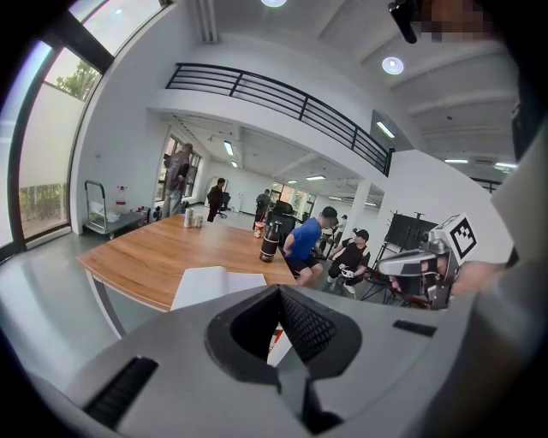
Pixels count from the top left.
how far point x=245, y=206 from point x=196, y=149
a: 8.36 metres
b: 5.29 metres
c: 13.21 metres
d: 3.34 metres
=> d
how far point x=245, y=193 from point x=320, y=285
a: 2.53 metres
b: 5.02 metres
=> b
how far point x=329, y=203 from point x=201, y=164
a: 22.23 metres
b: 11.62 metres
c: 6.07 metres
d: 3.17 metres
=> c
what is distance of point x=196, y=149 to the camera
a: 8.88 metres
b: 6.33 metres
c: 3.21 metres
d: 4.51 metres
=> d
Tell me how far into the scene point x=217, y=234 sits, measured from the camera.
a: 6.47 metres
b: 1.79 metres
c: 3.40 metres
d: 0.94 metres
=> d
